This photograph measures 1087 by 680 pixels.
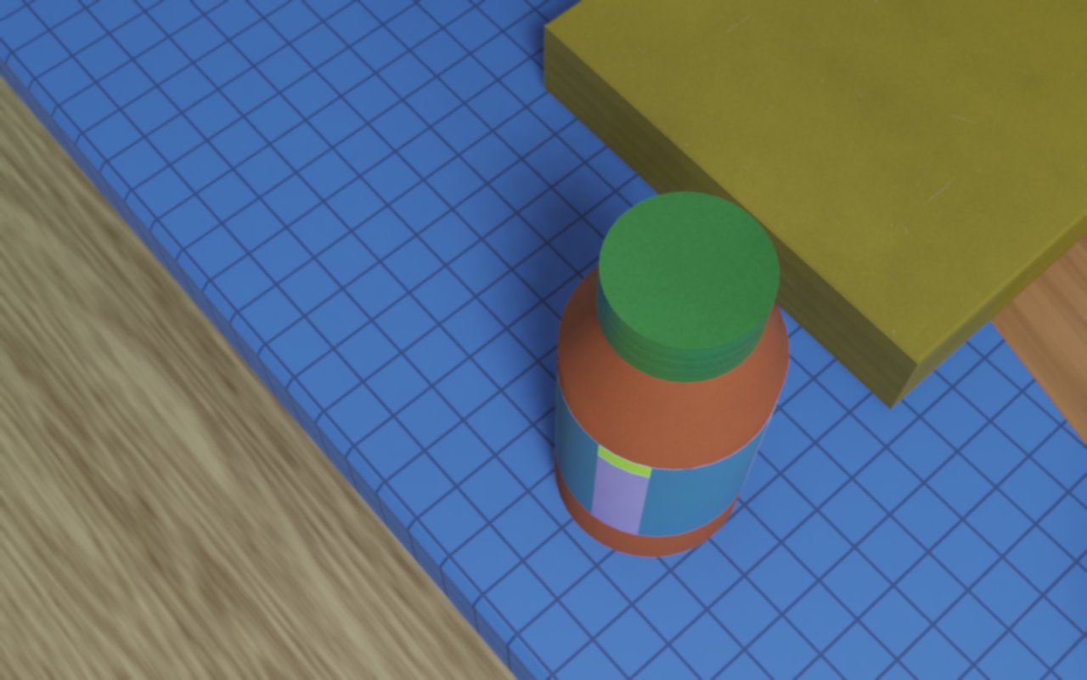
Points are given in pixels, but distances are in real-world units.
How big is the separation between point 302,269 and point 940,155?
6.08 inches

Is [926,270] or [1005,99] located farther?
[1005,99]

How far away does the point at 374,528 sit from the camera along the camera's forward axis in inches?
44.45

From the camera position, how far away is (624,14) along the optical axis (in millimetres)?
326

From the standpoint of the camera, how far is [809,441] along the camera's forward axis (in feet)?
1.002

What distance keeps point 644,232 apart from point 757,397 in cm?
3.7

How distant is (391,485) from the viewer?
0.985 feet

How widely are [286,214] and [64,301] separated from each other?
3.183 ft

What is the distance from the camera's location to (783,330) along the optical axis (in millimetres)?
243

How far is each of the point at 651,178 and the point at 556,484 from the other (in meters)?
0.083

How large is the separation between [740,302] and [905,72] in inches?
5.09

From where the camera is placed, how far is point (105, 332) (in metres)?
1.211

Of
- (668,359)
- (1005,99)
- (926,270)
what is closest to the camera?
(668,359)

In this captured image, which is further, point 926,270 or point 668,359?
point 926,270

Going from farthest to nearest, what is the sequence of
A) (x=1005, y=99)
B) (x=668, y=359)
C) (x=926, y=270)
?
(x=1005, y=99) > (x=926, y=270) > (x=668, y=359)

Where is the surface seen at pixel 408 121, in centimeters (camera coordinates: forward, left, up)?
(34.5, 3.5, 5.7)

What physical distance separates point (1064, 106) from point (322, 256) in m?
0.182

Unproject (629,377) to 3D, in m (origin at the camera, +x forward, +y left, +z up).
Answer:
(0.229, -0.015, -0.007)

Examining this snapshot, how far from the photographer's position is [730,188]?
0.304 metres

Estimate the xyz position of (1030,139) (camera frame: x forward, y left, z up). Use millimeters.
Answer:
(310, -114, 47)

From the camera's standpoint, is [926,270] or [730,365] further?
[926,270]

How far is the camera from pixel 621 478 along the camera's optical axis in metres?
0.254

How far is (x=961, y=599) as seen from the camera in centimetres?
28.9
